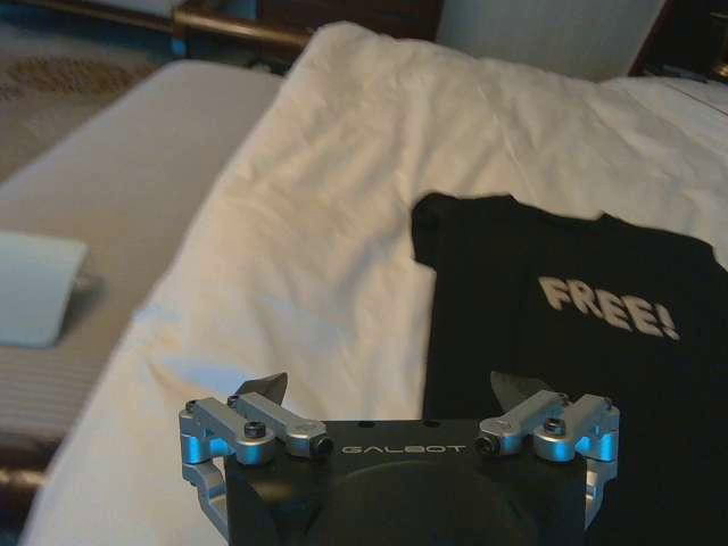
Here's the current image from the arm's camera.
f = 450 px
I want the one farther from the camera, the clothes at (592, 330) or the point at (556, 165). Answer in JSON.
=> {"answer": "point at (556, 165)"}
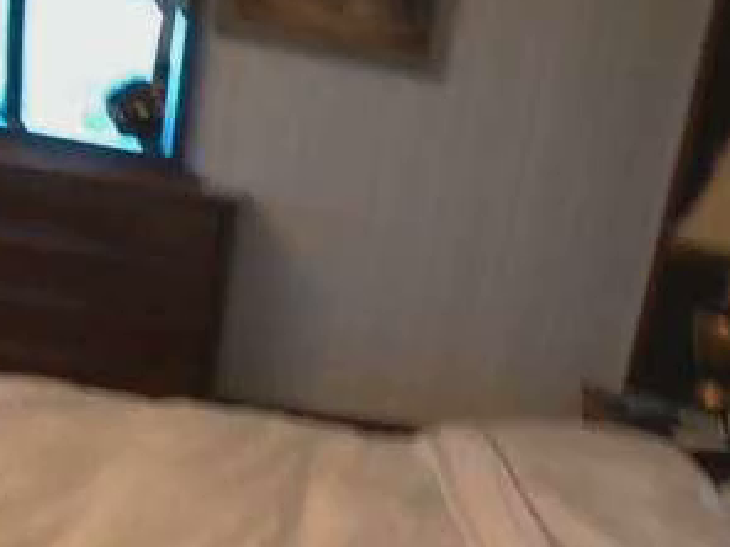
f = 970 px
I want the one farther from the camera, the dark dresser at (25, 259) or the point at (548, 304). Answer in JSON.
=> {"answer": "point at (548, 304)"}
